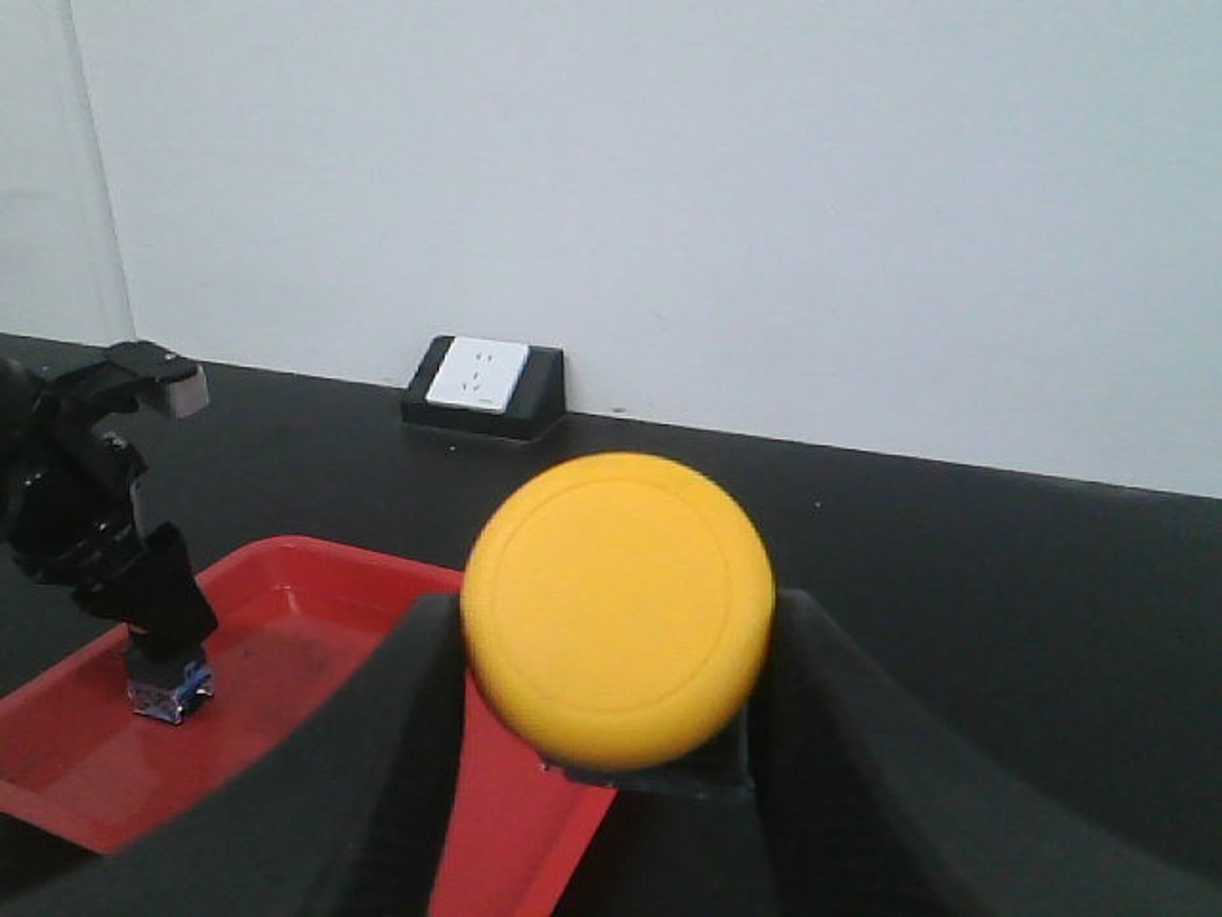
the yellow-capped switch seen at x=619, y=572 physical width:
3.7 cm
